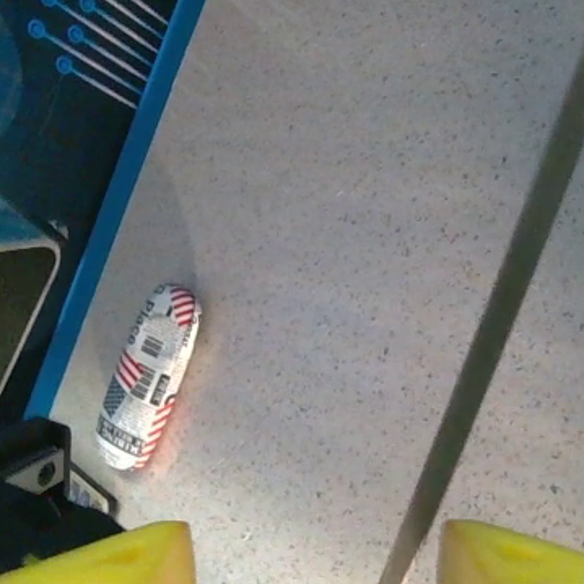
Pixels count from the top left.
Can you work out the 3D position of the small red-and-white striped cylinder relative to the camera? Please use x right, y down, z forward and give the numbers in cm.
(-13.0, 5.0, 53.2)
